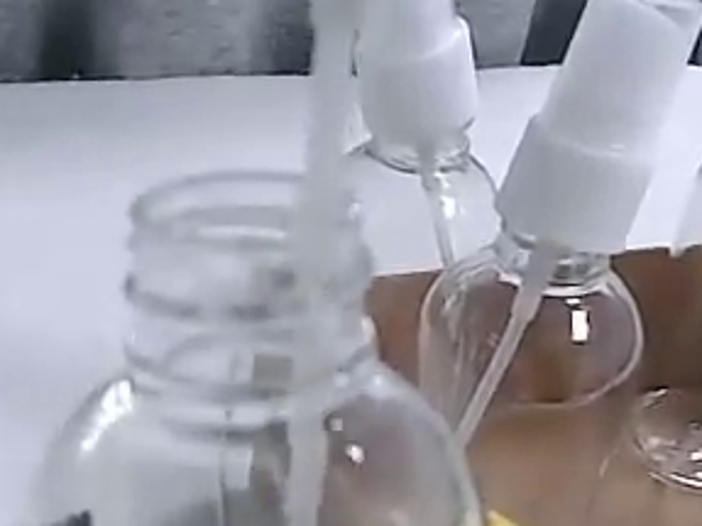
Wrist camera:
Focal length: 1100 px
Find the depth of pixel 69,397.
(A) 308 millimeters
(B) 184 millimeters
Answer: (A)
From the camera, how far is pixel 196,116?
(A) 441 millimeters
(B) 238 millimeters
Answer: (A)
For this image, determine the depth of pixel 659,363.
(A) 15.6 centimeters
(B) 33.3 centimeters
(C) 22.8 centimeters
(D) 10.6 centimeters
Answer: (B)
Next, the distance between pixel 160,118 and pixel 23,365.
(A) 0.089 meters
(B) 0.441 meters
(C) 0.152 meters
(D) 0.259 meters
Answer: (C)
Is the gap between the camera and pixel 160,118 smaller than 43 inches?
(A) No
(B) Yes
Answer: (B)
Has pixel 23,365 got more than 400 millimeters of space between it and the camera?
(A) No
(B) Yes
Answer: (A)
